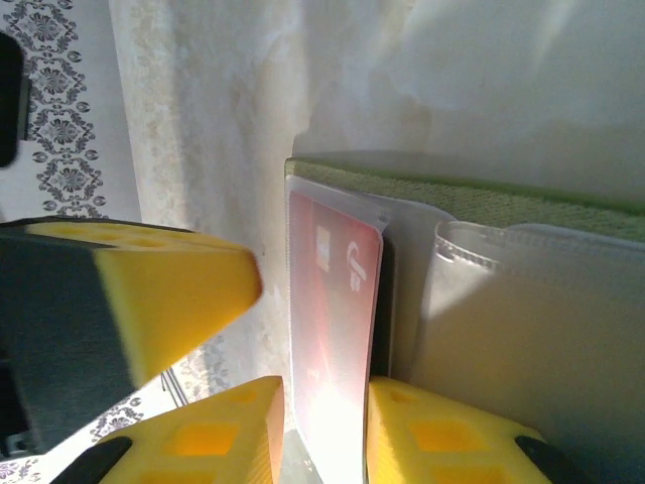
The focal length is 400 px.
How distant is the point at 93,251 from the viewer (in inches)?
3.61

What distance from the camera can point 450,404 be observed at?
0.07m

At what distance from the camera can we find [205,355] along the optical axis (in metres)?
0.31

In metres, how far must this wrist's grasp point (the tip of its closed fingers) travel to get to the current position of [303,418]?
0.05

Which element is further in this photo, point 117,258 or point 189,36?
point 189,36

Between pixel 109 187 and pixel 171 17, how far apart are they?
1.157ft

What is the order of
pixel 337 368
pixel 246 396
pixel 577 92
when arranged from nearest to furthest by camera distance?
pixel 577 92 → pixel 246 396 → pixel 337 368

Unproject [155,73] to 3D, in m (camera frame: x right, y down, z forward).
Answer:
(-0.125, -0.129, 0.294)

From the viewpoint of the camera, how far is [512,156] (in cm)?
6.8

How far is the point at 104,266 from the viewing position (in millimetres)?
92

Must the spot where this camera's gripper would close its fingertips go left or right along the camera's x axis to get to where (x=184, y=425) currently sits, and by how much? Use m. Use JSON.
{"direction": "left", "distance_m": 0.025}

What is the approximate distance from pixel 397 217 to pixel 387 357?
35 millimetres

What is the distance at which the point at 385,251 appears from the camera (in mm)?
91

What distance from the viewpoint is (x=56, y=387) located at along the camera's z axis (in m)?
0.10

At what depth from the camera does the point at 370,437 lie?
0.09 meters

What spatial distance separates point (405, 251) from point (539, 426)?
40 millimetres

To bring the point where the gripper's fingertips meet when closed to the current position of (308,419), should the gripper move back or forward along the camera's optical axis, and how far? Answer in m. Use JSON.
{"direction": "forward", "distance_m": 0.038}

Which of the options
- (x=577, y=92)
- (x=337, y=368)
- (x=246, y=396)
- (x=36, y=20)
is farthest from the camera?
(x=36, y=20)

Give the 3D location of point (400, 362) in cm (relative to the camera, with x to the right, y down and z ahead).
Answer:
(1.8, 2.7, 9.4)

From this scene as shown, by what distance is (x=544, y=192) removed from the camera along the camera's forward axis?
0.210ft

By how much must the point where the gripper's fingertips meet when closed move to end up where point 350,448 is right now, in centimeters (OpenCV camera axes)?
(0.7, 1.8, 1.1)

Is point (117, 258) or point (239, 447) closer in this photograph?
point (239, 447)

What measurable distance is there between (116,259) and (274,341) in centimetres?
9.7

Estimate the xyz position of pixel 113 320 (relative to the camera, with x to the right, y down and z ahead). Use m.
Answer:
(-0.050, 0.017, 0.093)

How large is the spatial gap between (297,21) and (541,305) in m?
0.10

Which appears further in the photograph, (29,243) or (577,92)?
(29,243)

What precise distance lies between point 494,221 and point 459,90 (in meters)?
0.03
